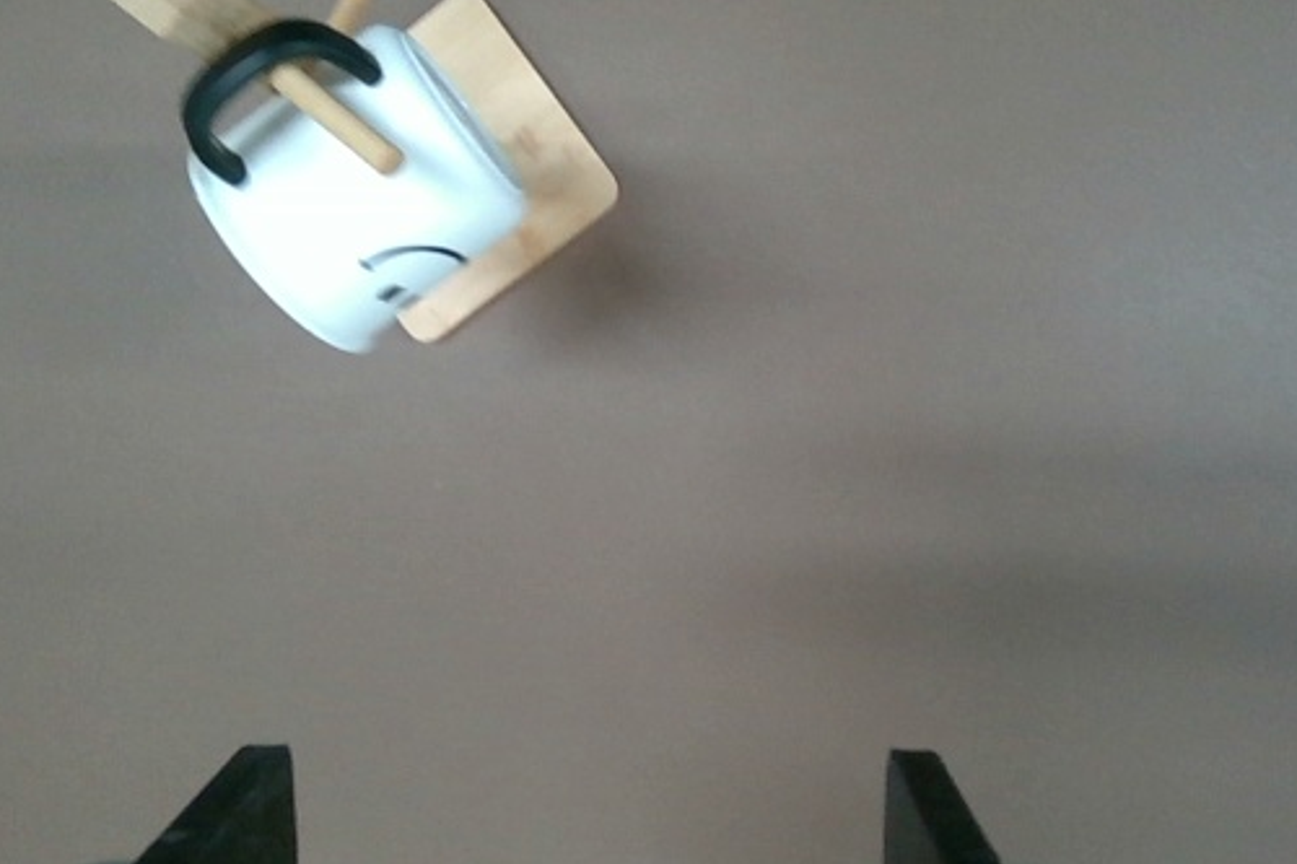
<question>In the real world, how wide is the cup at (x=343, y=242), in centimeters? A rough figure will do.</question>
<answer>I'd estimate 9 cm.</answer>
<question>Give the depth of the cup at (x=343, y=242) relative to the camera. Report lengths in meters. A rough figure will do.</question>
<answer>0.33 m, roughly.</answer>
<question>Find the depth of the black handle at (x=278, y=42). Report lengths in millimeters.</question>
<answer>About 304 mm from the camera.</answer>
